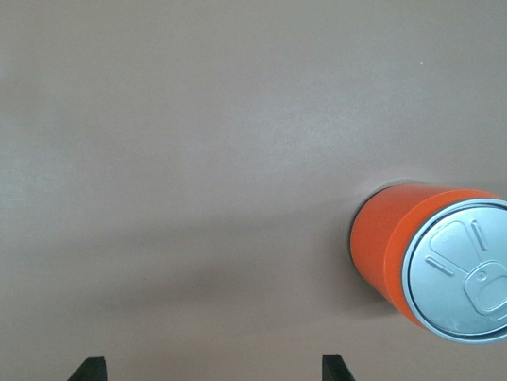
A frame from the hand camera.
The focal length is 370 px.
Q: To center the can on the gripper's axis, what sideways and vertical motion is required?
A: Right: 24.5 cm, up: 0.3 cm.
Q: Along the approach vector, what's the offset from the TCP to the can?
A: 23.6 cm.
